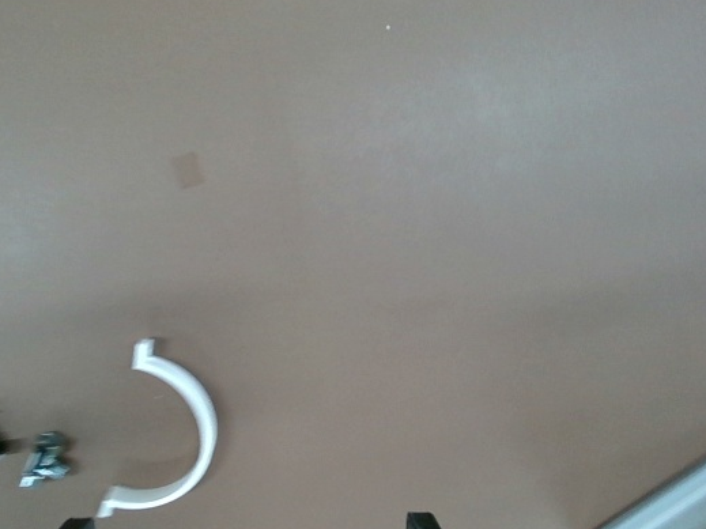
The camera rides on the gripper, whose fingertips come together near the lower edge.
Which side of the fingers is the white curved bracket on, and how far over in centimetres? Looks like 16 cm left.
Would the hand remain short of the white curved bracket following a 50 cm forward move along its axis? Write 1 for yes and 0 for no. 0
